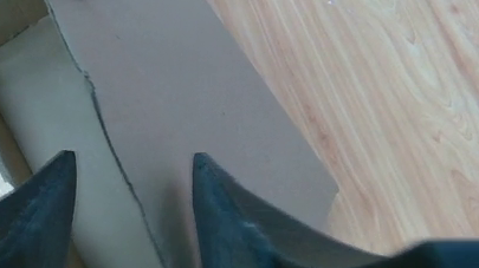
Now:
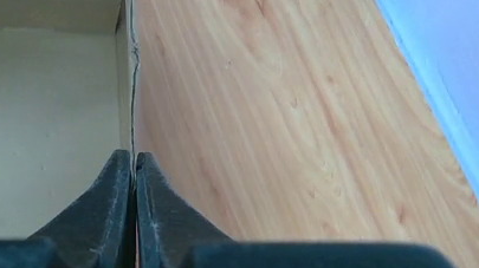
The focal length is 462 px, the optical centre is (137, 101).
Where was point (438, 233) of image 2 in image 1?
out of view
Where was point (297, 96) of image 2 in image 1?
[415, 30]
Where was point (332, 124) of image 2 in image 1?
[459, 60]
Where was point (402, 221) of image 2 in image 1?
out of view
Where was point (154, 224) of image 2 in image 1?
on the gripper
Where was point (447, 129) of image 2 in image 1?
out of view
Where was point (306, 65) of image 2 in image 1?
out of view
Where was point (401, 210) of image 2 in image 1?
out of view
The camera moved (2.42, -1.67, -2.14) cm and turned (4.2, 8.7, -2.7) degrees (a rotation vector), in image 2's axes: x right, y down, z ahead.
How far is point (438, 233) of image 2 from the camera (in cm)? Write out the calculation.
Same point in image 1: out of view, so can't triangulate
Estimated depth ≈ 44.6 cm
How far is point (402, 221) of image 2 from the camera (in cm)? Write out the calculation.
Same point in image 1: out of view, so can't triangulate
Estimated depth ≈ 44.5 cm
